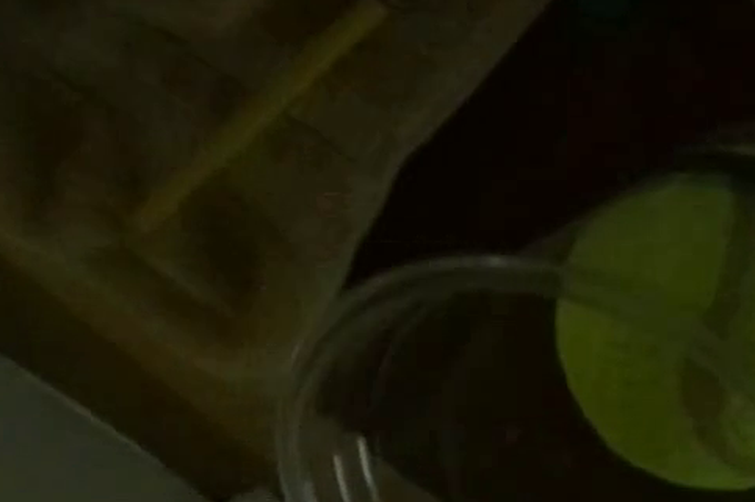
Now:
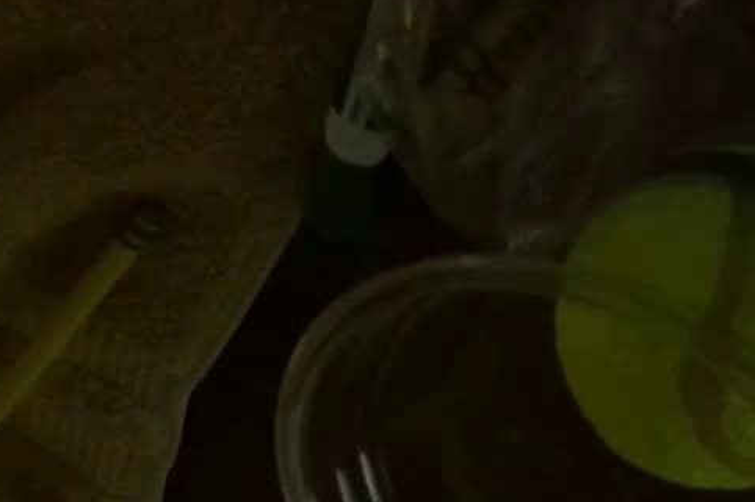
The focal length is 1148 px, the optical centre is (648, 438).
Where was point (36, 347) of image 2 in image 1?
[264, 98]
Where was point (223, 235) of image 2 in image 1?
[475, 1]
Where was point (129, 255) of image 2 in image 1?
[377, 13]
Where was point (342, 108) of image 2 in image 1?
out of view
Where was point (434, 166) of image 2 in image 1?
out of view
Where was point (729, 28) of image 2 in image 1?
out of view
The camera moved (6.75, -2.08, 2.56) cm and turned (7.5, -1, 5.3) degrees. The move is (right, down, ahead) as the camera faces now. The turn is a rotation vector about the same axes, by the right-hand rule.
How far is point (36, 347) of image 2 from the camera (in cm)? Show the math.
In image 1: (264, 98)
Lens distortion: small
Corrected for the turn = (264, 98) rotated by (-7.5, 1, -5.3) degrees = (274, 292)
Parallax in x = 274 − 36 = 238 px
Pixels from centre = 274 − 648 = -374 px
Depth = (focal length × move right − pixels from centre × move ahead) ÷ parallax = (1148 × 6.75 − (-374) × 2.56) ÷ 238 = (7749 − (-957.44)) ÷ 238 = 8706.44 ÷ 238 = 36.6 cm
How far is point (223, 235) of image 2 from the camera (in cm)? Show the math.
In image 1: (475, 1)
Lens distortion: small
Corrected for the turn = (475, 1) rotated by (-7.5, 1, -5.3) degrees = (471, 182)
Parallax in x = 471 − 223 = 248 px
Pixels from centre = 471 − 648 = -177 px
Depth = (focal length × move right − pixels from centre × move ahead) ÷ parallax = (1148 × 6.75 − (-177) × 2.56) ÷ 248 = (7749 − (-453.12)) ÷ 248 = 8202.12 ÷ 248 = 33.1 cm
